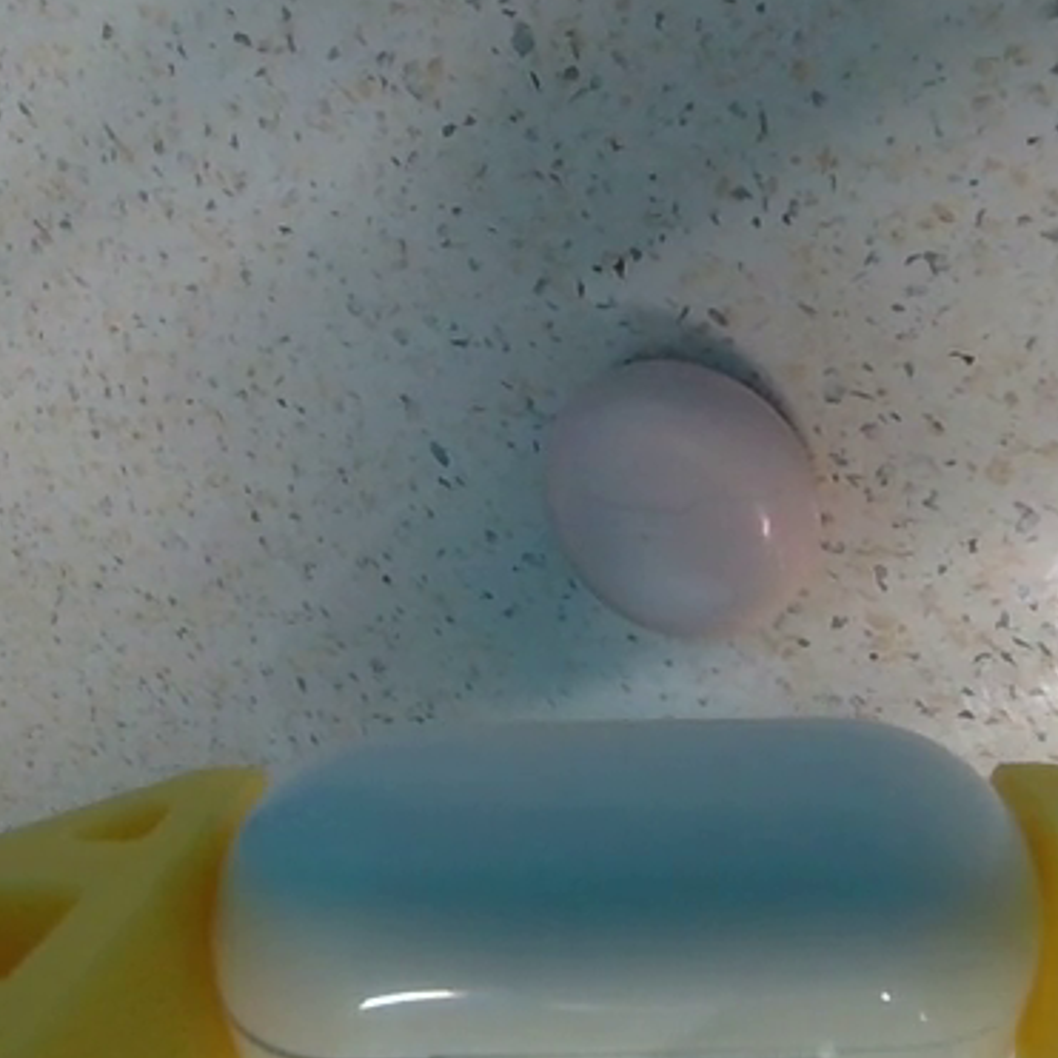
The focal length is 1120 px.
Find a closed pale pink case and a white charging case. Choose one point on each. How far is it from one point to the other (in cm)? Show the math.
Closed pale pink case: pixel (685, 494), depth ≈ 17.5 cm
White charging case: pixel (628, 888), depth ≈ 7.1 cm
Gap in the image plane ≈ 2.0 cm
Depth gap = 17.5 - 7.1 = 10.4 cm
Total distance = sqrt(gap in the image plane^2 + depth gap^2) = sqrt(2.0^2 + 10.4^2) = 10.6 cm
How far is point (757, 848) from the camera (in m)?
0.073
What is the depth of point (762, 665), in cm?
21.0
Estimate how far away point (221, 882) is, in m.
0.076
